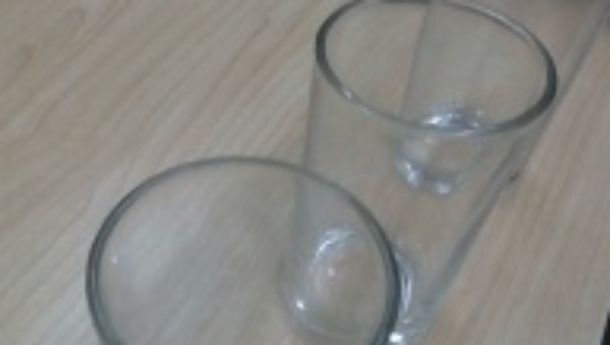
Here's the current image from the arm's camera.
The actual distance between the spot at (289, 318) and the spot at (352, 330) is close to 3.5 centimetres.
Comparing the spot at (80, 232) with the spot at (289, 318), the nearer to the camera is the spot at (289, 318).
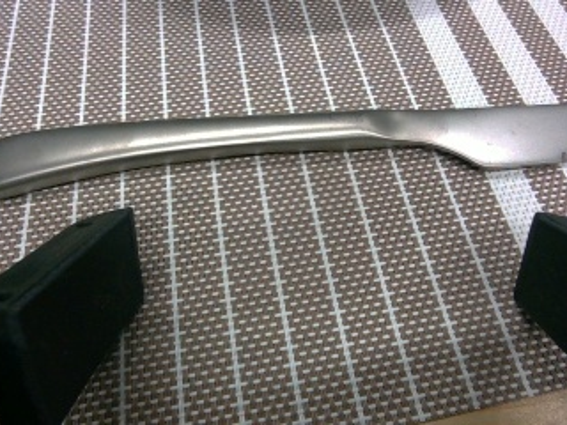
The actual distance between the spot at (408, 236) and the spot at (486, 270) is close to 2.1 centimetres.
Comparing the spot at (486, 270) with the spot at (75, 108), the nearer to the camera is the spot at (486, 270).
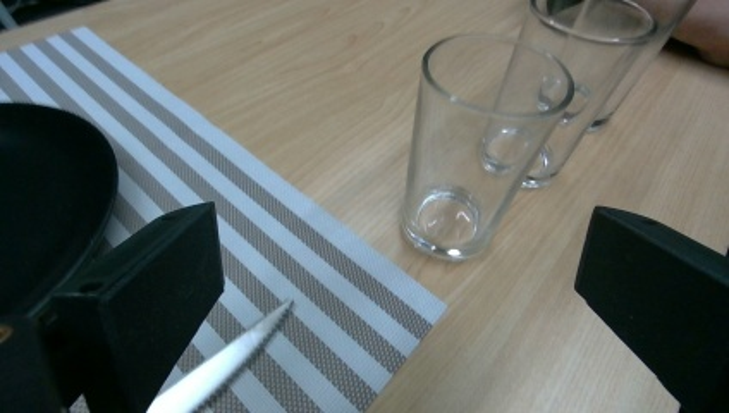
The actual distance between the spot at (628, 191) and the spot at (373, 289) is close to 20.0 centimetres.
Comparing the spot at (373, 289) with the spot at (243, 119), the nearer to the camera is the spot at (373, 289).
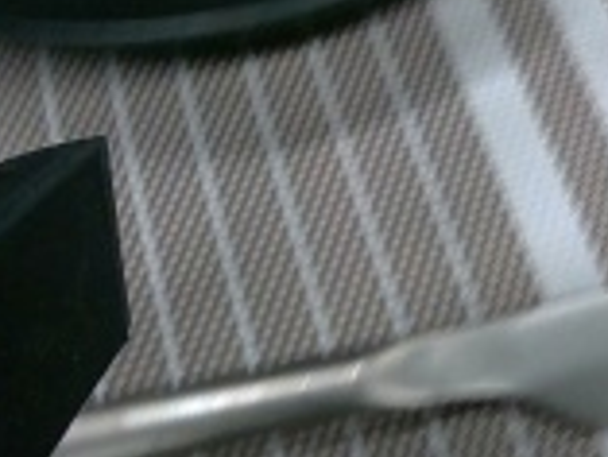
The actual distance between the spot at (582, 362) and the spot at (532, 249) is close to 2.2 centimetres.
